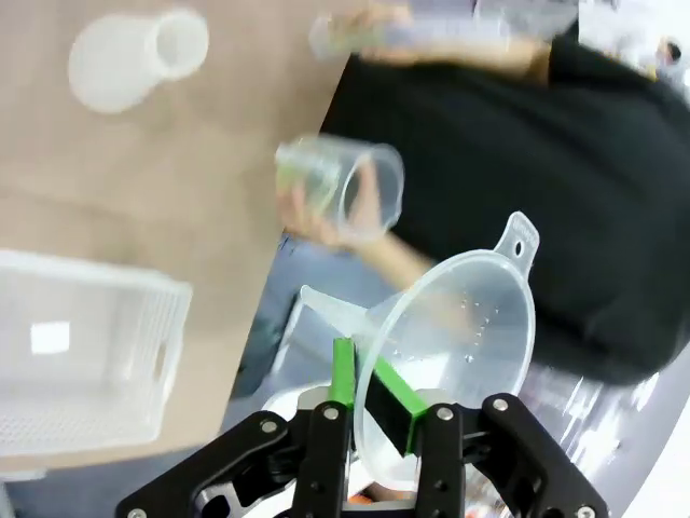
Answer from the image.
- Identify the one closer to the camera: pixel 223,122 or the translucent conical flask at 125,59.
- the translucent conical flask at 125,59
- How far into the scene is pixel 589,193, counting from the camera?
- 0.412m
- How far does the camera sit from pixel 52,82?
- 0.272m
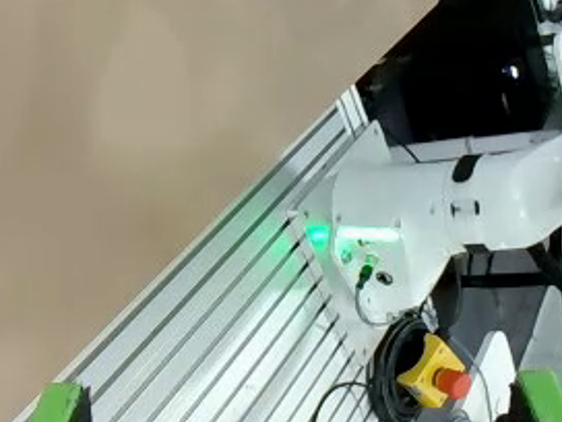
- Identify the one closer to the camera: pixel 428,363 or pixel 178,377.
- pixel 178,377
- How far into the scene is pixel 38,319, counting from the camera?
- 0.415m
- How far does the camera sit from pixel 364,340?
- 0.943m
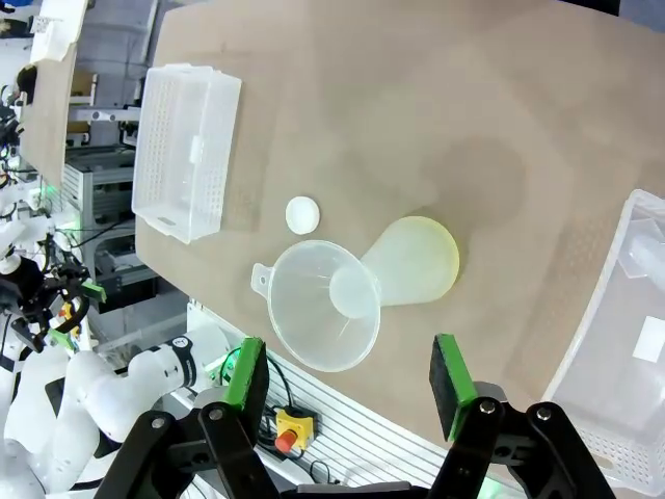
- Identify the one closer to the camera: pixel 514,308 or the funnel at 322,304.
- the funnel at 322,304
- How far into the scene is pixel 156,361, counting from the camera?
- 0.757m
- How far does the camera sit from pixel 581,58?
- 0.302m
